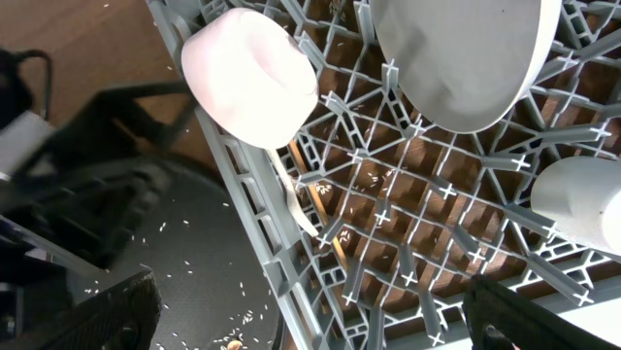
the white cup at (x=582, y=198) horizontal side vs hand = Right
